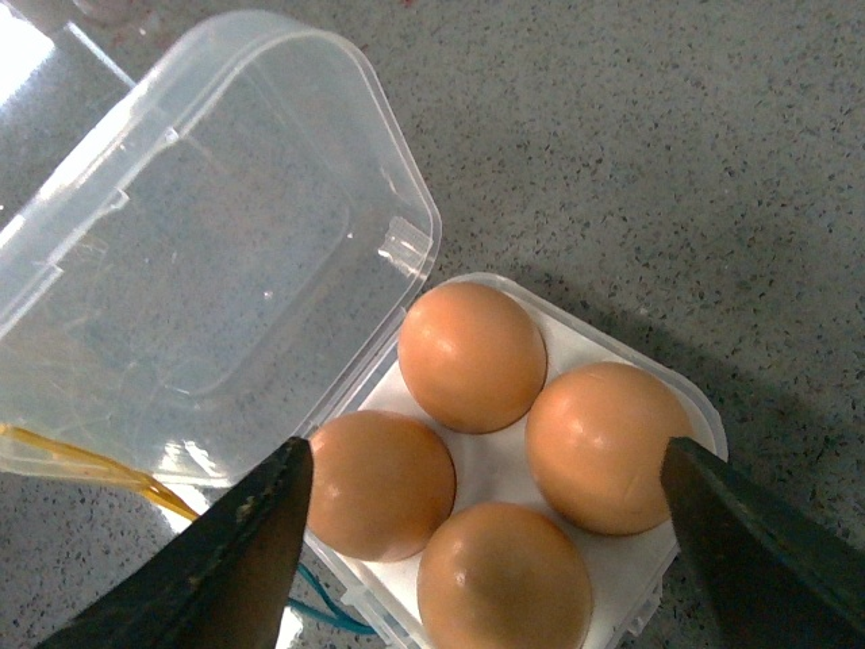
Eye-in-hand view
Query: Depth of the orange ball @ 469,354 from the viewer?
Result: 5.6 in
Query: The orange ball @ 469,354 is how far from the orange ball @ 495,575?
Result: 2.1 in
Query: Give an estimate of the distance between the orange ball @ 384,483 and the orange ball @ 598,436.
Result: 2.2 in
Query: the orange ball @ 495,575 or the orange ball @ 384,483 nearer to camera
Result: the orange ball @ 495,575
